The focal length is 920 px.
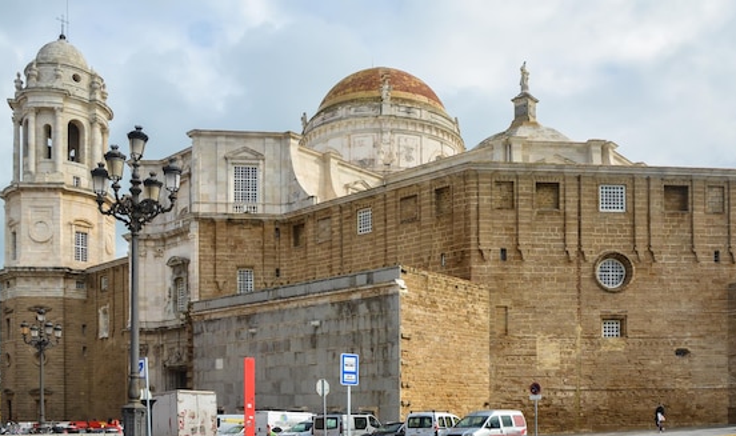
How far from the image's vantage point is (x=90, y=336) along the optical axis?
60.8 meters

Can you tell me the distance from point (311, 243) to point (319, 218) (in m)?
1.32

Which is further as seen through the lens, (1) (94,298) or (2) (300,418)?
(1) (94,298)

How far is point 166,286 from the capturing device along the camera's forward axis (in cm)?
5012

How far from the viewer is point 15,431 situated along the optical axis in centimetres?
4028

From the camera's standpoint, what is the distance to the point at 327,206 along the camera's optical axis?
44321mm

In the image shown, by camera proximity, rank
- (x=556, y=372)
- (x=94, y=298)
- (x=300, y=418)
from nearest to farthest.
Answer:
(x=300, y=418)
(x=556, y=372)
(x=94, y=298)

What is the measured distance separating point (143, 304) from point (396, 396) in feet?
77.6

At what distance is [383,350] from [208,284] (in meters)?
16.5

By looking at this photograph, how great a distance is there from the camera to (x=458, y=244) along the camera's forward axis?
37.7 metres

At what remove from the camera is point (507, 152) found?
45.5 meters

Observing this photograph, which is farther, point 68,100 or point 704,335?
point 68,100

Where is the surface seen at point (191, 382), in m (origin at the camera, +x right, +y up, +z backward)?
(-8.20, -7.62, -42.77)

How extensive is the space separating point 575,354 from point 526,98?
19.2 meters

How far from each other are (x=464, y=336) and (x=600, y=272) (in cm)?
690

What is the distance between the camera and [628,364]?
1451 inches

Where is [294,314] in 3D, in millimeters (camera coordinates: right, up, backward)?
(-2890, -3752, -35914)

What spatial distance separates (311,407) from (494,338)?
7.79 metres

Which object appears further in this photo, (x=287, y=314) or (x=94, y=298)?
(x=94, y=298)

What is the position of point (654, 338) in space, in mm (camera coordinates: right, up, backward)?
(11617, -4874, -37071)

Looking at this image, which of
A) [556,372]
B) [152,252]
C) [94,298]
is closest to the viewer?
[556,372]

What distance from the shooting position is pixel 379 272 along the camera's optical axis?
32599 millimetres

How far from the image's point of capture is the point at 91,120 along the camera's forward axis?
6272cm
